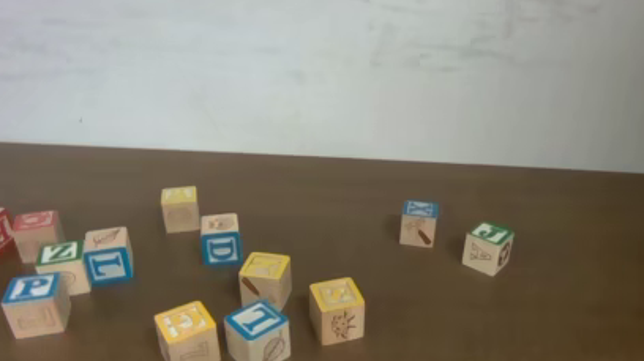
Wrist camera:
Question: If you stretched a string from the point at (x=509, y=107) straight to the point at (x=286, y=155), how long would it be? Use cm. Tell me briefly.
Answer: The estimated distance from the point at (x=286, y=155) to the point at (x=509, y=107) is 27.4 cm.

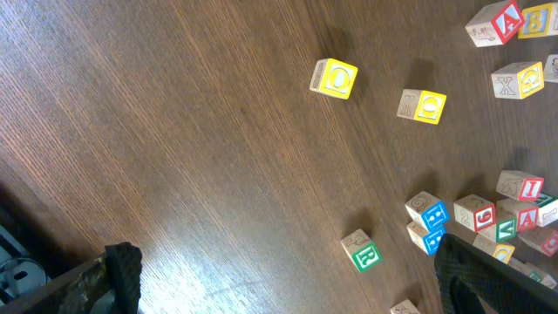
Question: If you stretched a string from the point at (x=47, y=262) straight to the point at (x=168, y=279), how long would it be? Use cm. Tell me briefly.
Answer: The estimated distance from the point at (x=168, y=279) to the point at (x=47, y=262) is 11.3 cm.

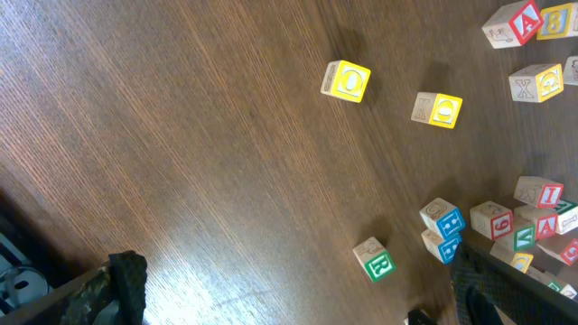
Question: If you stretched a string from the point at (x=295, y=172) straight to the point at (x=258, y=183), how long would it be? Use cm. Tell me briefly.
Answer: The estimated distance from the point at (x=258, y=183) to the point at (x=295, y=172) is 4.0 cm.

